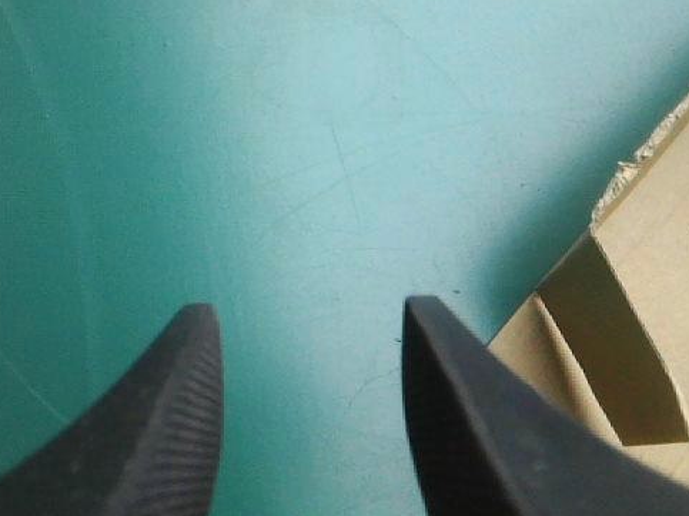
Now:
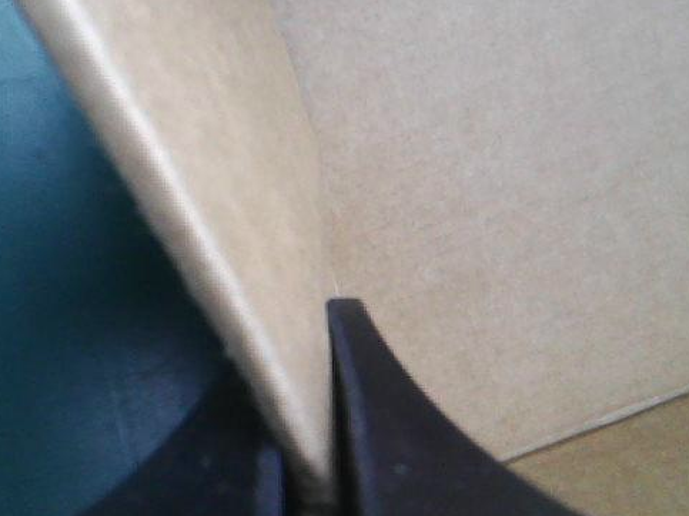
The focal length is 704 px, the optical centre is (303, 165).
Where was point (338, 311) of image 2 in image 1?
on the gripper
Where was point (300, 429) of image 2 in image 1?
moved
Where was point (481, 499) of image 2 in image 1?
on the gripper
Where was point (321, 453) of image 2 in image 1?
moved
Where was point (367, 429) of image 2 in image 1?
on the gripper
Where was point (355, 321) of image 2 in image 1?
on the gripper
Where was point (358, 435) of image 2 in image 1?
on the gripper
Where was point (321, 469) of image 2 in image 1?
moved
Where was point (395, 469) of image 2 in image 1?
on the gripper
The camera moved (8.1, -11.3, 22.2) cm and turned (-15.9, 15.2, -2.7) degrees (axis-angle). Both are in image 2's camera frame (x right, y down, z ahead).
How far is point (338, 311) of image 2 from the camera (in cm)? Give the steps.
In image 1: it moves with the camera, so can't triangulate
Depth by eye ~ 11.0 cm
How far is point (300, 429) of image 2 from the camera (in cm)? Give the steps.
In image 1: it moved, so can't triangulate
Depth by eye ~ 7.6 cm
